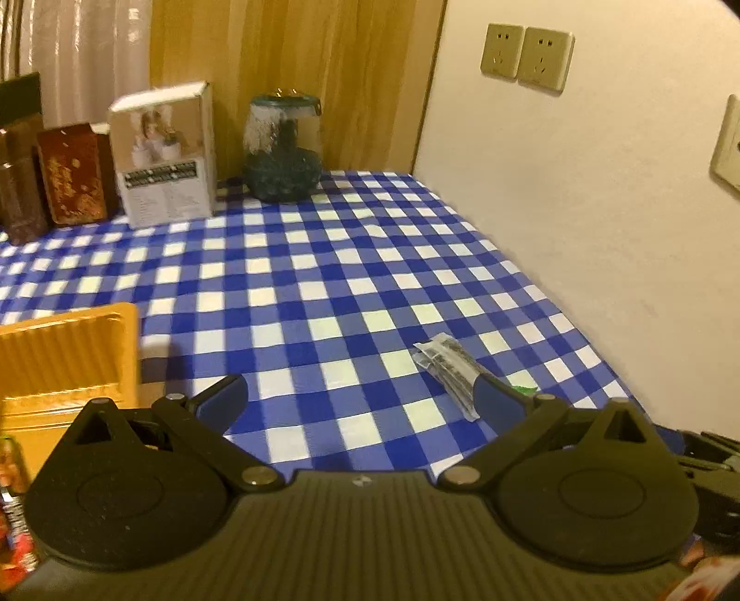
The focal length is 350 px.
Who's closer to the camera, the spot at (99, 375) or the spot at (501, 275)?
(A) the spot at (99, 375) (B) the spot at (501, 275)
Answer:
(A) the spot at (99, 375)
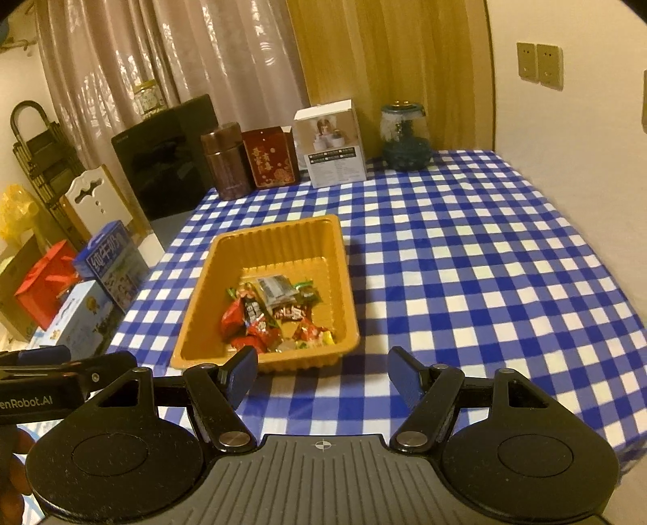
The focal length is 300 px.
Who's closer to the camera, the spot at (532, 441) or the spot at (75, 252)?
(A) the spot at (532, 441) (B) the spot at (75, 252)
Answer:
(A) the spot at (532, 441)
